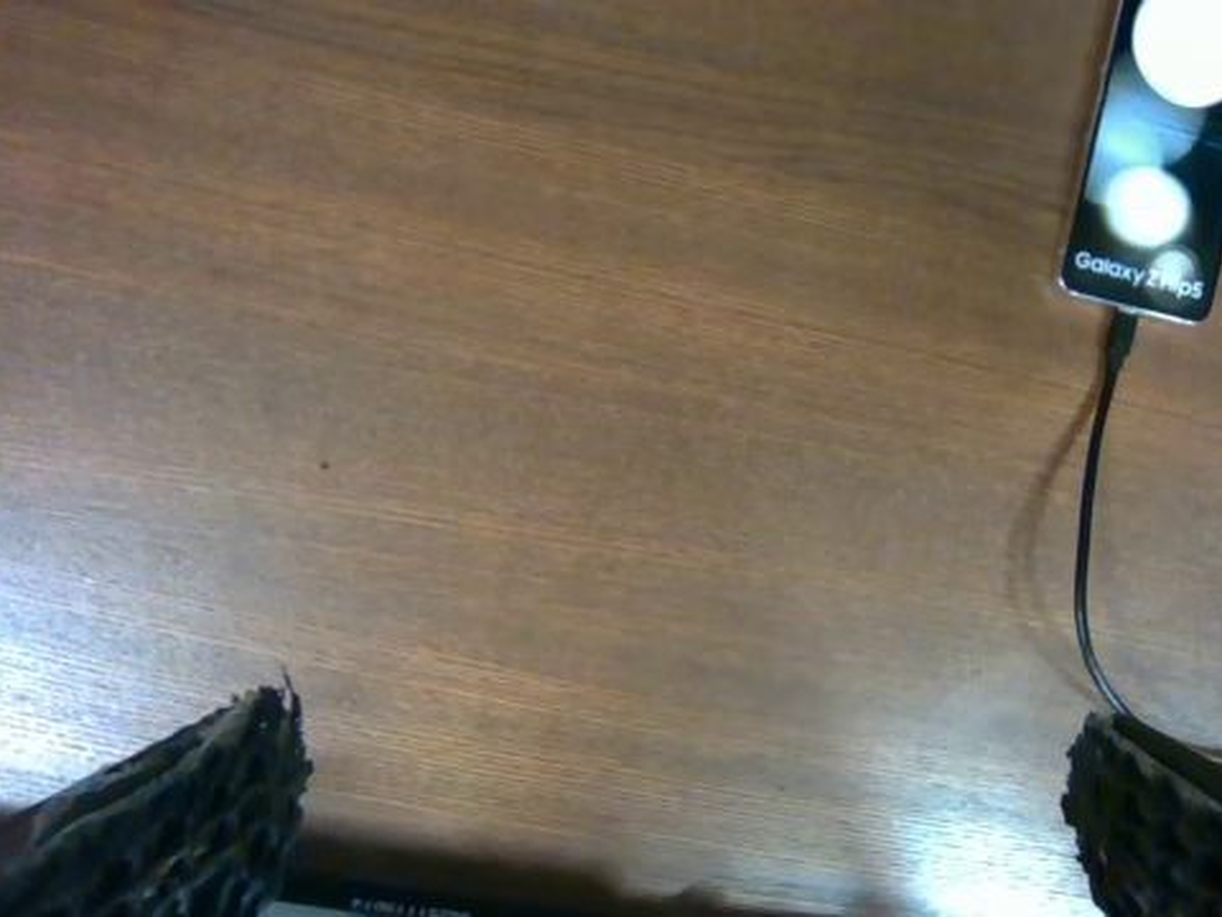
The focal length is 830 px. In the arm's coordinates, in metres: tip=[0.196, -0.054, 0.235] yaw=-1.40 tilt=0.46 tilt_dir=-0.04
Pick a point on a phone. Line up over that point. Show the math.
Phone: at (1192, 47)
Where the gripper would land: (637, 534)
Offset right in the picture ~ 0.237 m
Offset up in the picture ~ 0.213 m
Picture right, in the arm's axes = (cos(yaw), sin(yaw)) = (cos(-1.40), sin(-1.40)) = (0.170, -0.985)
Picture up, in the arm's axes = (-sin(yaw), cos(yaw)) = (0.985, 0.170)
Move = offset right * picture right + offset up * picture up = 0.237 * (0.170, -0.985) + 0.213 * (0.985, 0.170) = (0.250, -0.197) m
Target = tip + move = (0.196, -0.054) + (0.250, -0.197) = (0.446, -0.251) m
Length of the move = sqrt(0.250**2 + (-0.197)**2) = 0.318 m
Lined up before moving (within 0.02 m)? 0.318 >= 0.02, so no
